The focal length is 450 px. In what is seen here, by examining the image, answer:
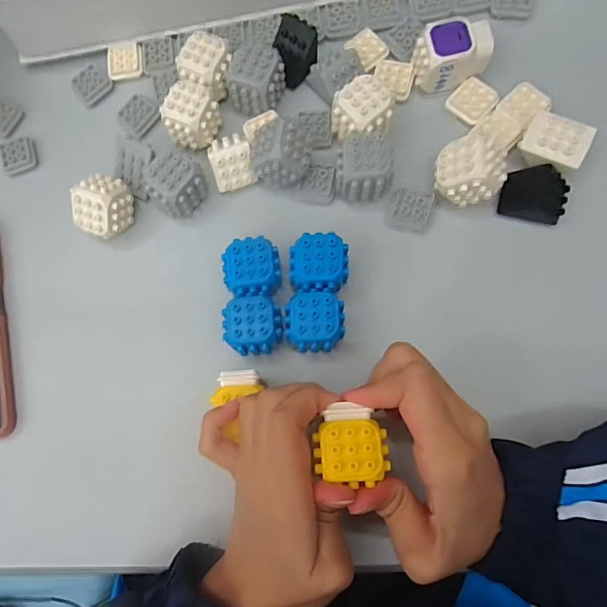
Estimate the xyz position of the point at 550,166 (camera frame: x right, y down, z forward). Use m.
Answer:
(0.151, -0.081, 0.319)

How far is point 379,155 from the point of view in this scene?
12.23 inches

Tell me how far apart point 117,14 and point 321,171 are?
18.8 centimetres

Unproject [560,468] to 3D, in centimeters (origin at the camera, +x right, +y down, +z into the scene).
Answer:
(12.8, 8.6, 23.8)

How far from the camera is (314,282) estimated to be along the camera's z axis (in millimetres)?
292

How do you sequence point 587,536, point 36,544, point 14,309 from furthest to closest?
1. point 14,309
2. point 36,544
3. point 587,536

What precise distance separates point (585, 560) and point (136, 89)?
16.58 inches

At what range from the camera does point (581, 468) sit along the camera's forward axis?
0.235 metres

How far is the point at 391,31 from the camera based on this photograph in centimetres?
36.6

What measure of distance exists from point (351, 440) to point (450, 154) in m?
0.195

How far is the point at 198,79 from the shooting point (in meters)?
0.336

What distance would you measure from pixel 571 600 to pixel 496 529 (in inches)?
2.13

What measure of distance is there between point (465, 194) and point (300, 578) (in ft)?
0.823

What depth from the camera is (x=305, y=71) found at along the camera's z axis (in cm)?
35.6

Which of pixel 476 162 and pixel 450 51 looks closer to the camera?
pixel 476 162

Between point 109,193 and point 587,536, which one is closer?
point 587,536

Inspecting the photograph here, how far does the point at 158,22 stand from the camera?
14.20 inches

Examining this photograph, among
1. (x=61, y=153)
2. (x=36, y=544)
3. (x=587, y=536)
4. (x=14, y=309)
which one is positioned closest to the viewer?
(x=587, y=536)

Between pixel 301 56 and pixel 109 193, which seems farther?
pixel 301 56

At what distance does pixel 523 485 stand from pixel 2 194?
40.9 centimetres

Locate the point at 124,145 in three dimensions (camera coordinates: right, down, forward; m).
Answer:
(-0.128, -0.108, 0.324)

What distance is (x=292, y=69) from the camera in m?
0.355

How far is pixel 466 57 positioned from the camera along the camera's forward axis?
33.7 cm
